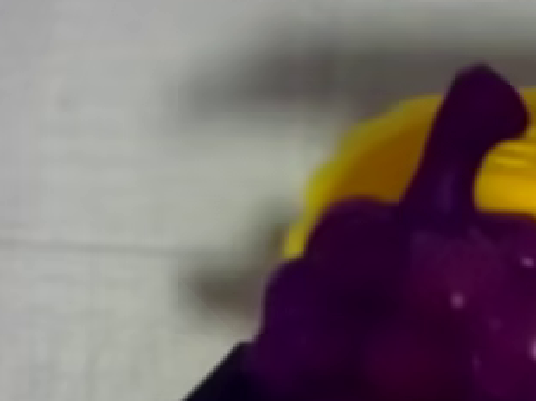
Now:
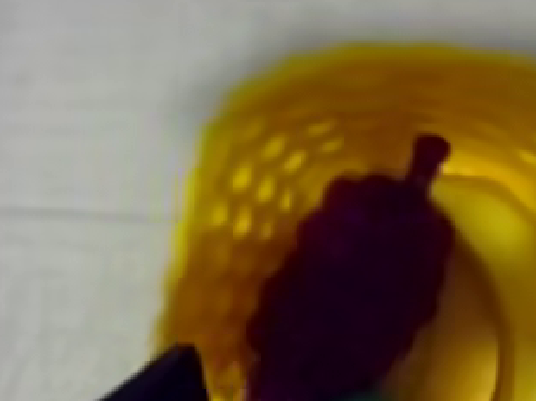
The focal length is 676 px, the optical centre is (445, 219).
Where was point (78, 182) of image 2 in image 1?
[119, 215]
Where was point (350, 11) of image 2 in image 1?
[407, 30]
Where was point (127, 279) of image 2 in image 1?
[176, 318]
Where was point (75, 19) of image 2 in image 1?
[108, 41]
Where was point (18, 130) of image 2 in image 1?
[50, 160]
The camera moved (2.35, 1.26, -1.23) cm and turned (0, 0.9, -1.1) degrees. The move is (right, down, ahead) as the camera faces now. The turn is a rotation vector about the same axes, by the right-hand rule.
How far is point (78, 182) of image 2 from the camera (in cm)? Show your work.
In image 1: (119, 215)
Lens distortion: too large to triangulate
Depth by eye ~ 27.2 cm
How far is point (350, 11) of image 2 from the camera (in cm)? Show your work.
In image 1: (407, 30)
Lens distortion: too large to triangulate
Depth by eye ~ 28.7 cm
